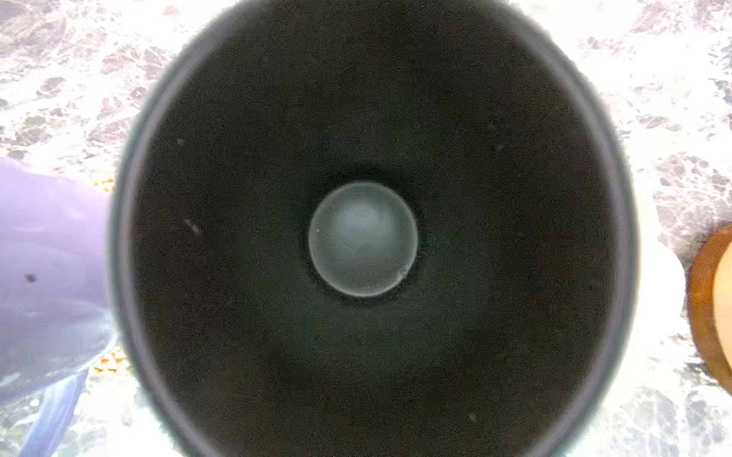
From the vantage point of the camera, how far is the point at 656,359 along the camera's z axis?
0.145 meters

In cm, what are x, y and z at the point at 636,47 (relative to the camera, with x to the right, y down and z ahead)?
(18.3, -11.0, 16.7)

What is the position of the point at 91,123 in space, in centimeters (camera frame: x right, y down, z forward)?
(-16.5, -6.1, 16.0)

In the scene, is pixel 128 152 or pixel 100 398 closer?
pixel 128 152

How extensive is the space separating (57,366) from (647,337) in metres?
0.283

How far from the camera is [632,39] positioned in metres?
0.168

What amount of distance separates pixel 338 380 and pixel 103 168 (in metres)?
0.186

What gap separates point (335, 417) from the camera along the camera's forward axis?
0.204 ft

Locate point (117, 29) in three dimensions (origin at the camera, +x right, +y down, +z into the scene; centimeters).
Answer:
(-15.6, -12.2, 16.7)

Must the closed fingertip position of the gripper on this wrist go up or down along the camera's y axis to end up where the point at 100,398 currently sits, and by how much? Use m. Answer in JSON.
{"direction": "down", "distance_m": 0.038}

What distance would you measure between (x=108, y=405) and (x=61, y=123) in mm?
161

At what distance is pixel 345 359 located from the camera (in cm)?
8.6

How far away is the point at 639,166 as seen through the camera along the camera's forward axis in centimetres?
15.8

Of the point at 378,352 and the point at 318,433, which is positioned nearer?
the point at 318,433

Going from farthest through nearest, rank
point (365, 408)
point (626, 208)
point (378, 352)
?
point (378, 352)
point (365, 408)
point (626, 208)

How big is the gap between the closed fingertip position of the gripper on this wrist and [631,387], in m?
0.166

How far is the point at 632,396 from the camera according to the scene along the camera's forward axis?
143mm

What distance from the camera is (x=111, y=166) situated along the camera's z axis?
0.157 meters

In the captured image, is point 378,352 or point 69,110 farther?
point 69,110

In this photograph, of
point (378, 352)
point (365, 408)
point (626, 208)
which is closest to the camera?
point (626, 208)

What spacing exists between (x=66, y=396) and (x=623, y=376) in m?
0.279

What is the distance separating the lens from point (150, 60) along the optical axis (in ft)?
0.541

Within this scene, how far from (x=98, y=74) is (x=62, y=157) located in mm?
54

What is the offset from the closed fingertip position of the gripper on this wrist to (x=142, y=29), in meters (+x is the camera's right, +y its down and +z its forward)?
(-0.139, -0.173, 0.073)

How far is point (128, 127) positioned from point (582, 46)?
0.967 ft

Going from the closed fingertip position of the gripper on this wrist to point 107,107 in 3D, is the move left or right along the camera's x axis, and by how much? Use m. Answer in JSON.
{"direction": "left", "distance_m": 0.156}

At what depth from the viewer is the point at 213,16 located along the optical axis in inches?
6.64
